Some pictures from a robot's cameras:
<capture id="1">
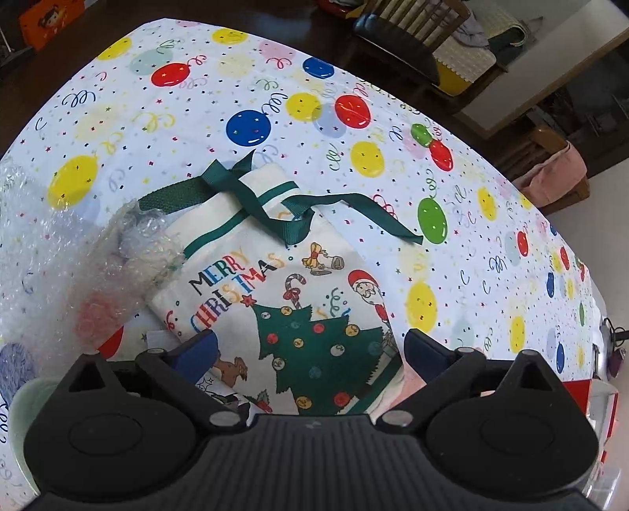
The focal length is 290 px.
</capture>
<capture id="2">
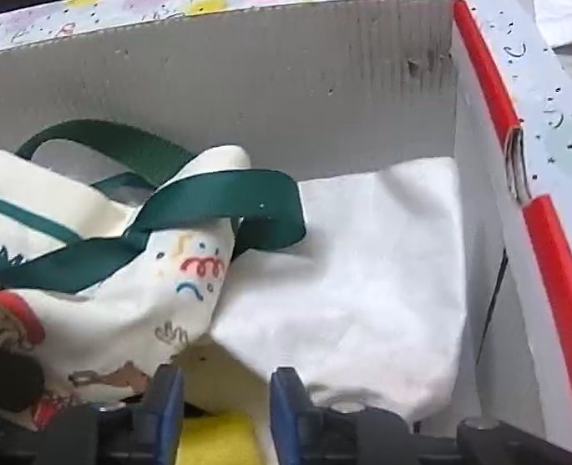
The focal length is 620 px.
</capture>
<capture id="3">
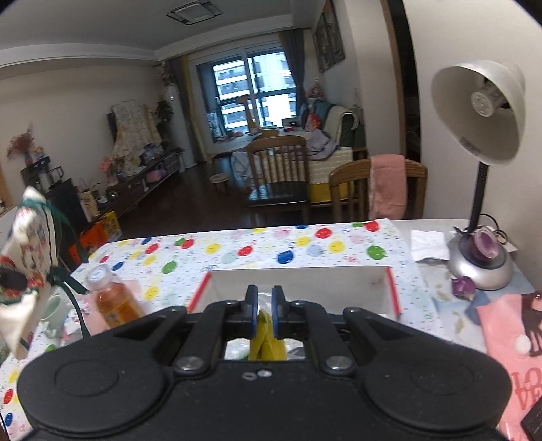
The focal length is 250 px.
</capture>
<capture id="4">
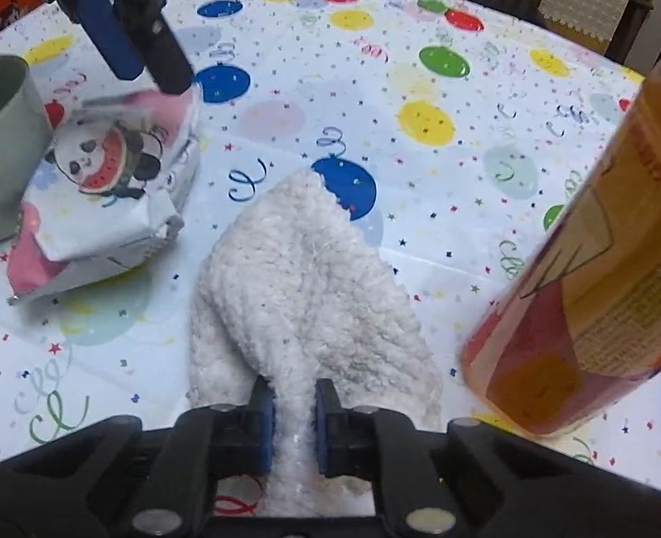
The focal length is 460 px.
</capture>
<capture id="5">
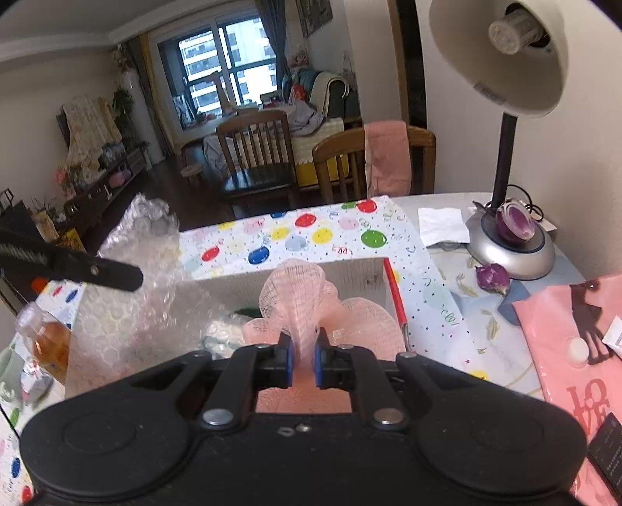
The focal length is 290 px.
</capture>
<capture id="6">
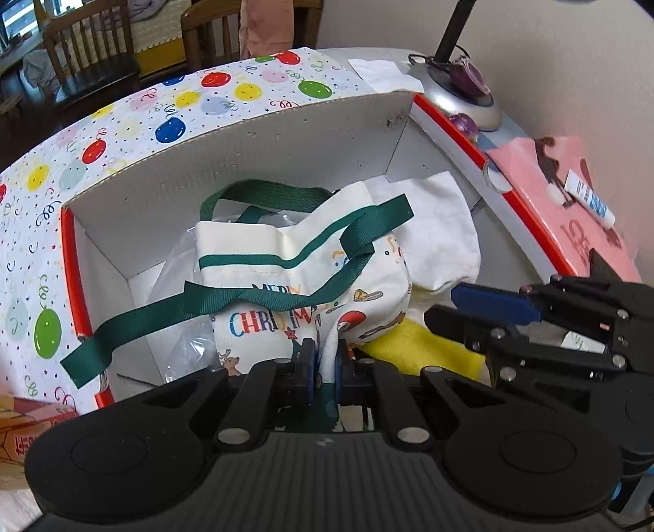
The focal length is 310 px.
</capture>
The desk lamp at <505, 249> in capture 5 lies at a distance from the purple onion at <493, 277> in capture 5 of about 6.7 centimeters.
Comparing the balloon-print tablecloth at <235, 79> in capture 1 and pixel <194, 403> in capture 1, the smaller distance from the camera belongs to pixel <194, 403> in capture 1.
